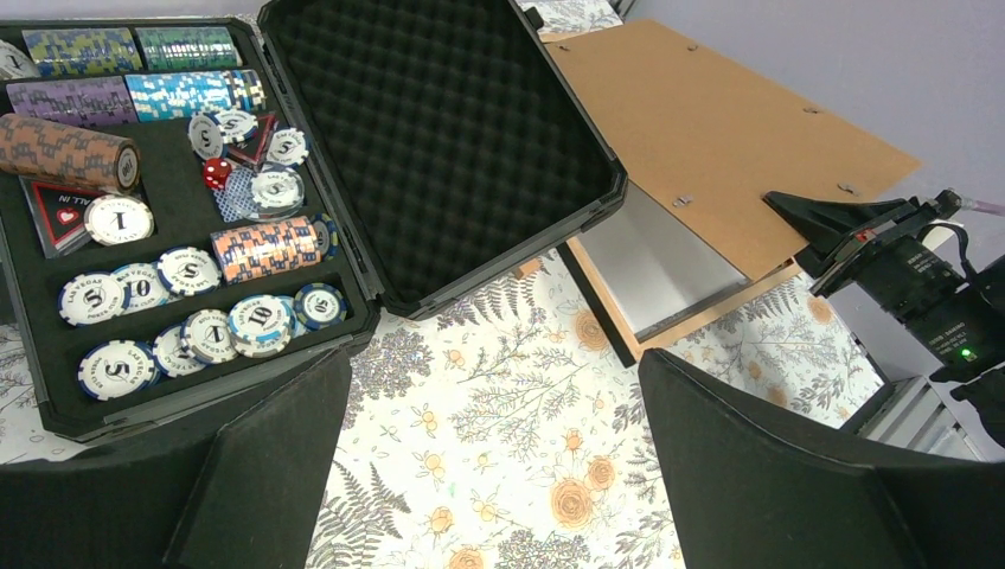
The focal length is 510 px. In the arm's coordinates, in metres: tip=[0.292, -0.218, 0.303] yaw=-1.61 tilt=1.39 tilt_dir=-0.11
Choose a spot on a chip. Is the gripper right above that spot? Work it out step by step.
Chip: pixel (93, 299)
Going straight down, the gripper lands at: (363, 485)
Gap right in the picture ≈ -0.194 m
Gap up in the picture ≈ 0.098 m
Picture right, in the arm's axes = (cos(yaw), sin(yaw)) = (cos(-1.61), sin(-1.61)) = (-0.039, -0.999)
Picture up, in the arm's axes = (-sin(yaw), cos(yaw)) = (0.999, -0.039)
Move = gap right · picture right + gap up · picture up = -0.194 · (-0.039, -0.999) + 0.098 · (0.999, -0.039) = (0.105, 0.190) m
Goal = tip + move = (0.292, -0.218) + (0.105, 0.190) = (0.397, -0.028) m
Length of the move = √(0.105² + 0.190²) = 0.217 m
Lined up (within 0.02 m)? 0.217 ≥ 0.02, so no
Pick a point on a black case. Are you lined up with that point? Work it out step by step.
Black case: pixel (462, 171)
Going straight down, the gripper lands at: (363, 485)
Gap right in the picture ≈ 0.033 m
Gap up in the picture ≈ 0.224 m
Picture right, in the arm's axes = (cos(yaw), sin(yaw)) = (cos(-1.61), sin(-1.61)) = (-0.039, -0.999)
Picture up, in the arm's axes = (-sin(yaw), cos(yaw)) = (0.999, -0.039)
Move = gap right · picture right + gap up · picture up = 0.033 · (-0.039, -0.999) + 0.224 · (0.999, -0.039) = (0.222, -0.042) m
Goal = tip + move = (0.292, -0.218) + (0.222, -0.042) = (0.514, -0.260) m
Length of the move = √(0.222² + (-0.042)²) = 0.226 m
Lined up (within 0.02 m)? 0.226 ≥ 0.02, so no
